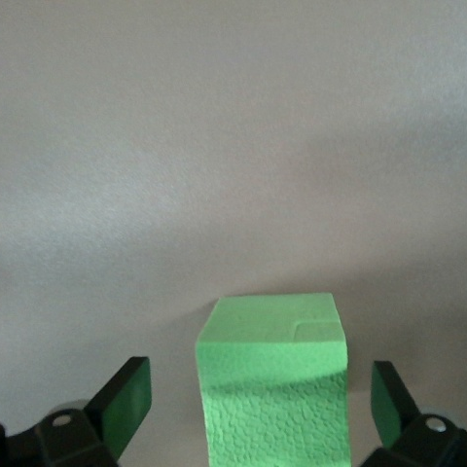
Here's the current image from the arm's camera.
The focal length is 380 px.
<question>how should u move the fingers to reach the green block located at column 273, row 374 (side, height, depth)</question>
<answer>Right by 0.6 cm, up by 1.1 cm and back by 1.7 cm</answer>
